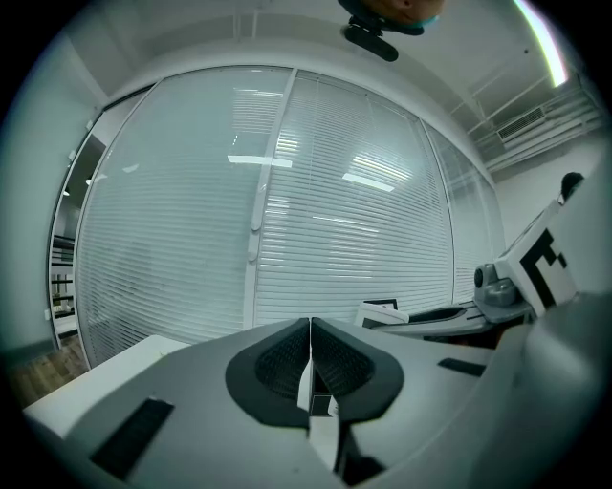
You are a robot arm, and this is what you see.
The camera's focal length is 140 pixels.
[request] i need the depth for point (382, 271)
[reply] ~22.5 in
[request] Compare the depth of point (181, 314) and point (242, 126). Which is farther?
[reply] point (242, 126)
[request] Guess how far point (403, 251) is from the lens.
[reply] ~24.0 in
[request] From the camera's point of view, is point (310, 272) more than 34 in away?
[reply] no
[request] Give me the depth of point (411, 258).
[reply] ~24.3 in
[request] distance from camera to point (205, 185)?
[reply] ~18.1 in
